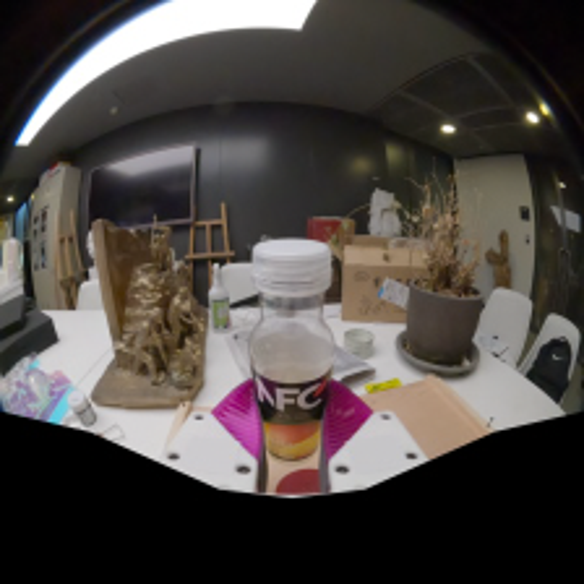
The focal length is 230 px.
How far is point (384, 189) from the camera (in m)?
2.508
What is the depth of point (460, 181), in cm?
289.5
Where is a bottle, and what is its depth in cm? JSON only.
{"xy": [290, 345], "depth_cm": 10.0}
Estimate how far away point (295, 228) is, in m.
2.387
